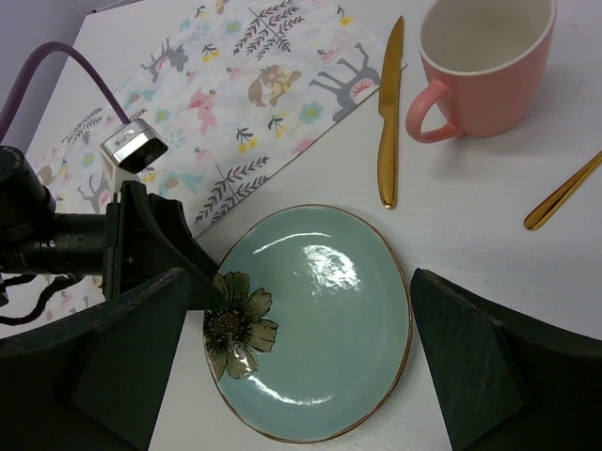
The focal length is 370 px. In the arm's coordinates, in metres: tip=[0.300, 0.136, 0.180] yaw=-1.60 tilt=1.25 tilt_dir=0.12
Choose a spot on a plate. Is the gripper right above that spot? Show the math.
Plate: pixel (320, 329)
Spot straight below the gripper: (397, 320)
Offset right in the image ≈ -0.068 m
Offset up in the image ≈ -0.004 m
Image right, in the arm's axes = (cos(yaw), sin(yaw)) = (cos(-1.60), sin(-1.60)) = (-0.029, -1.000)
Image up, in the arm's axes = (-sin(yaw), cos(yaw)) = (1.000, -0.029)
Move = offset right · image right + offset up · image up = -0.068 · (-0.029, -1.000) + (-0.004) · (1.000, -0.029) = (-0.002, 0.068) m
New position = tip + move = (0.300, 0.136) + (-0.002, 0.068) = (0.298, 0.204) m
Length of the move = √((-0.002)² + 0.068²) = 0.068 m
Lined up (within 0.02 m)? 0.068 ≥ 0.02, so no
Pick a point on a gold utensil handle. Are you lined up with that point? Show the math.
Gold utensil handle: pixel (563, 193)
Spot straight below the gripper: (397, 320)
Offset right in the image ≈ 0.134 m
Offset up in the image ≈ 0.086 m
Image right, in the arm's axes = (cos(yaw), sin(yaw)) = (cos(-1.60), sin(-1.60)) = (-0.029, -1.000)
Image up, in the arm's axes = (-sin(yaw), cos(yaw)) = (1.000, -0.029)
Move = offset right · image right + offset up · image up = 0.134 · (-0.029, -1.000) + 0.086 · (1.000, -0.029) = (0.082, -0.136) m
New position = tip + move = (0.300, 0.136) + (0.082, -0.136) = (0.382, 0.000) m
Length of the move = √(0.082² + (-0.136)²) = 0.159 m
Lined up (within 0.02 m)? 0.159 ≥ 0.02, so no
